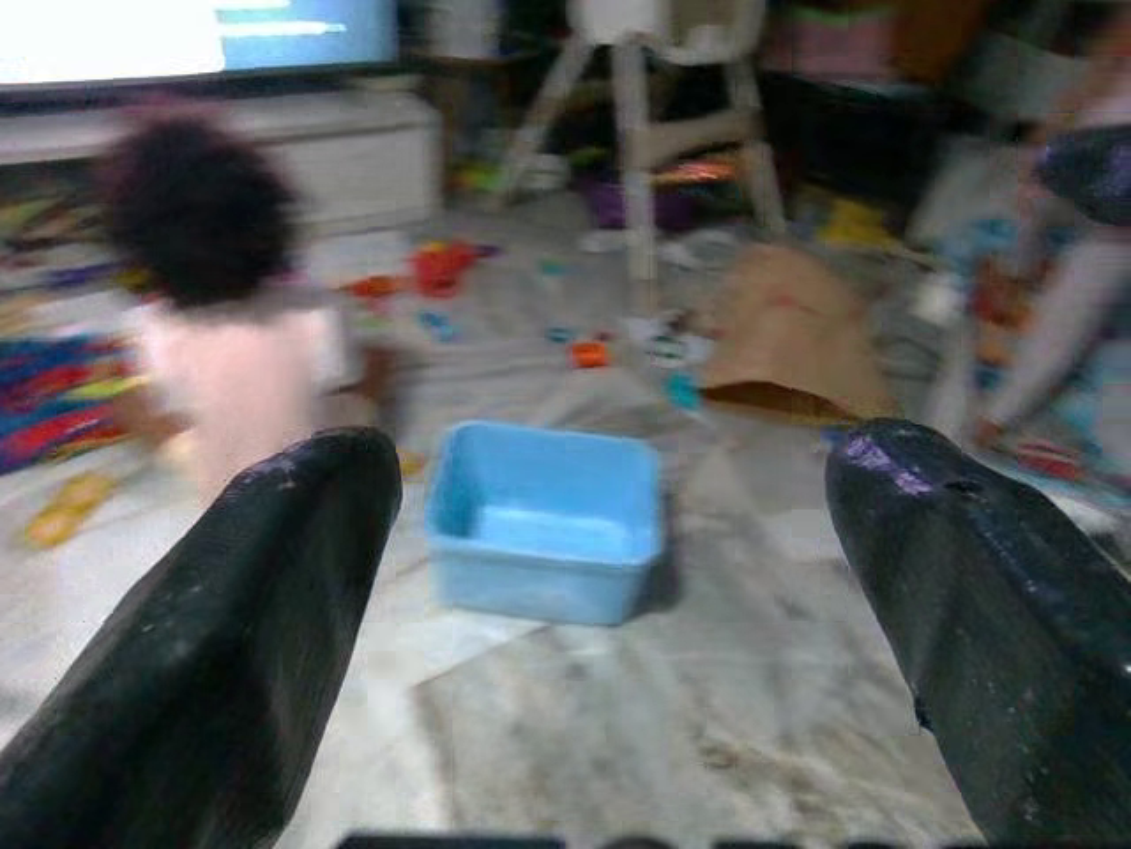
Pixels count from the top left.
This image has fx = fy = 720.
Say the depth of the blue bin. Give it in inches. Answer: 35.9 inches
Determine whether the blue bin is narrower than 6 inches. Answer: no
